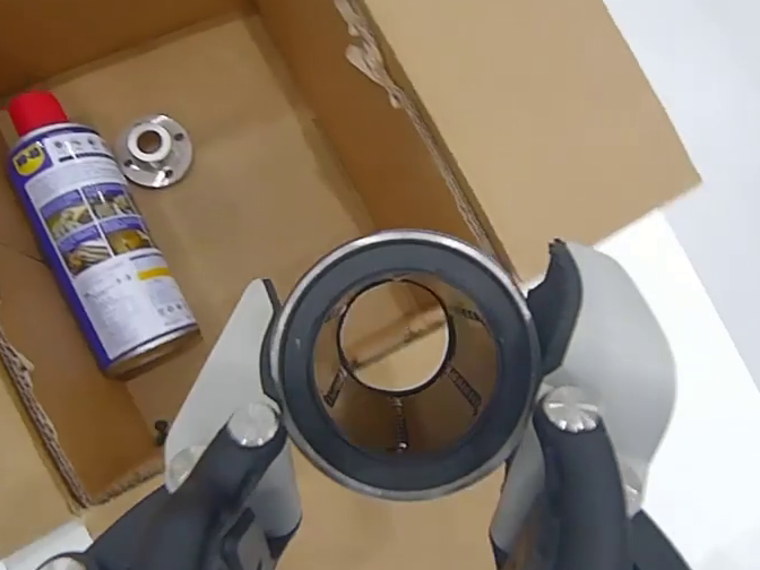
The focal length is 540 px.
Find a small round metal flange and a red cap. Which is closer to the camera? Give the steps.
Small round metal flange: pixel (155, 150), depth ~ 39.9 cm
Red cap: pixel (37, 112), depth ~ 35.1 cm
Comparison: 35.1 < 39.9
Answer: red cap
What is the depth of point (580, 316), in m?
0.094
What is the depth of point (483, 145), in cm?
28.2
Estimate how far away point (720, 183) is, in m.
1.316
